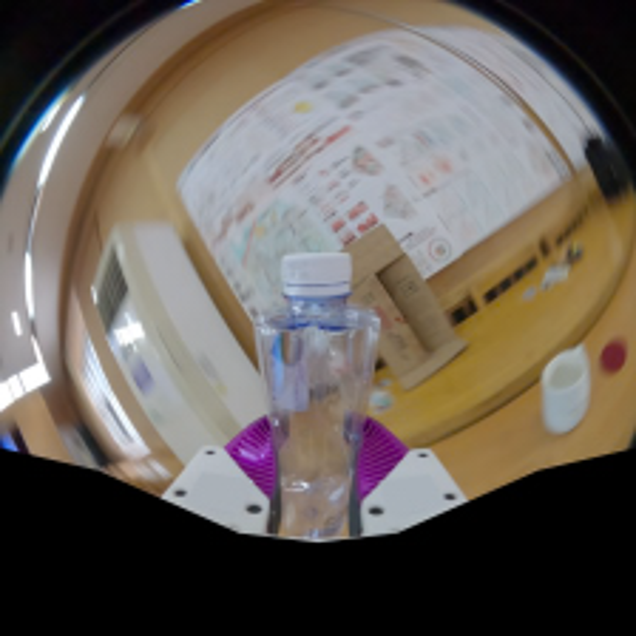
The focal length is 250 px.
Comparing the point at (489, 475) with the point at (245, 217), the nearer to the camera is the point at (489, 475).
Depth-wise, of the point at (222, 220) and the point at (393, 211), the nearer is the point at (393, 211).
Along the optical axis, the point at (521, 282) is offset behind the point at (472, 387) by 21.7 cm.
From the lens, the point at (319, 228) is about 88.3 cm away.
